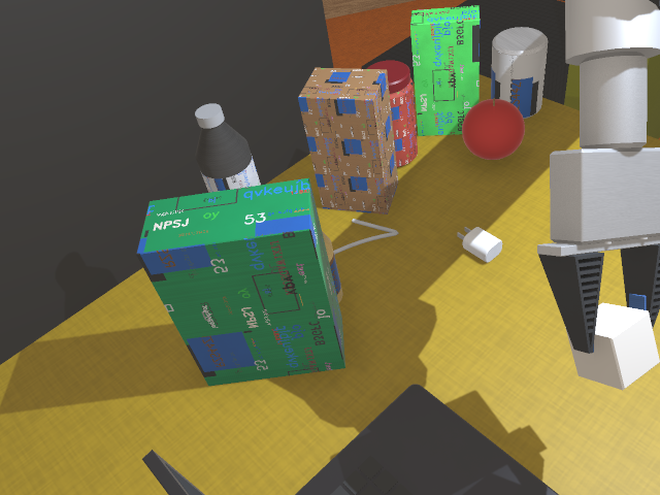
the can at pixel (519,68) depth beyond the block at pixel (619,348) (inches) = 18
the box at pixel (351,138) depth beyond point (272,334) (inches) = 5
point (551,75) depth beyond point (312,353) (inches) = 55
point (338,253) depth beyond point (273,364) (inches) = 5
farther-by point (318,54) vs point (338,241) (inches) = 19
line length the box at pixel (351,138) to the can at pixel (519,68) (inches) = 11
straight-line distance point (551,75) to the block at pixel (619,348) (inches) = 73
